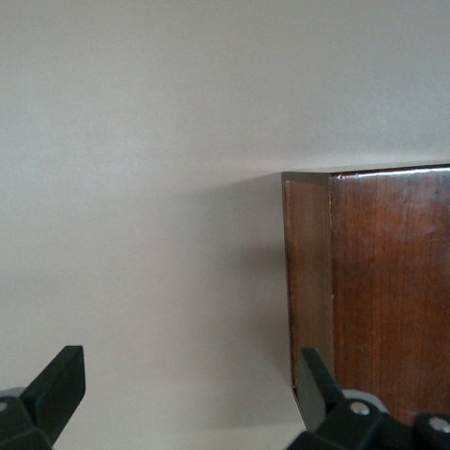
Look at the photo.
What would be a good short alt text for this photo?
Gripper beside a brown wooden block
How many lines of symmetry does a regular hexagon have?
A regular hexagon has six lines of symmetry.
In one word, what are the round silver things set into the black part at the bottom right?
Screws
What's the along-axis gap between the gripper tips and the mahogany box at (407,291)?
I'd say 17.5 cm.
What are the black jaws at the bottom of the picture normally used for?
Gripping and holding objects
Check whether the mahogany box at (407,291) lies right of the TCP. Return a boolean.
True
